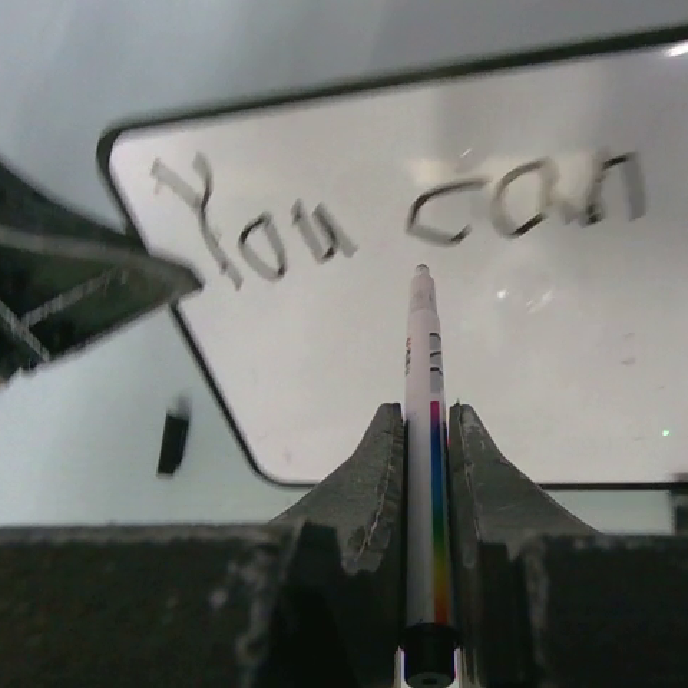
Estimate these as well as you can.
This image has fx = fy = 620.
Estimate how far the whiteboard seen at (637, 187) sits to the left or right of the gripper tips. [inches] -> Right 3 in.
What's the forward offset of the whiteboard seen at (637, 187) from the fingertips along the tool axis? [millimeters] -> 99 mm.
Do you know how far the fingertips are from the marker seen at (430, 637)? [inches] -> 3 in.
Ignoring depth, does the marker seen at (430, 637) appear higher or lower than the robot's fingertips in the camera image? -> Lower.
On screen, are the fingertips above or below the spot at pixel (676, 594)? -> Above.
